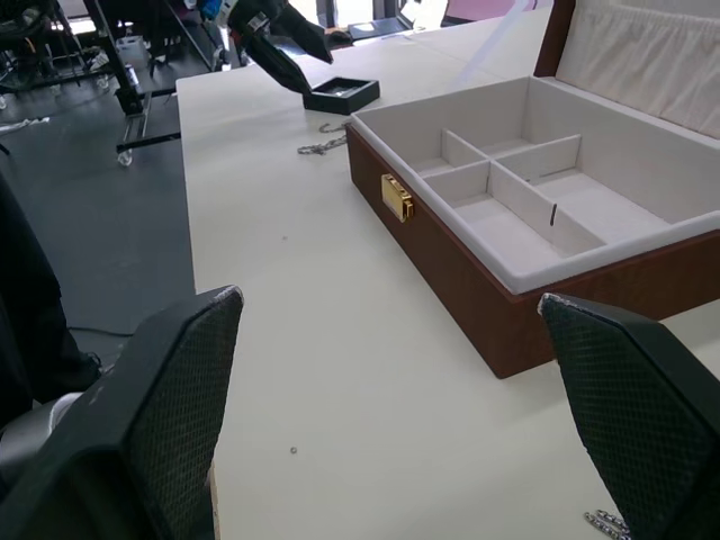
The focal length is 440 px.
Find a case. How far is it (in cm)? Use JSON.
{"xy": [525, 188], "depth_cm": 28.1}
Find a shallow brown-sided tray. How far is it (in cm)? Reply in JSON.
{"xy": [658, 284], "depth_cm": 20.0}
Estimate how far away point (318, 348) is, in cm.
23.4
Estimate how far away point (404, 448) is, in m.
0.186
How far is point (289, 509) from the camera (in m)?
0.171
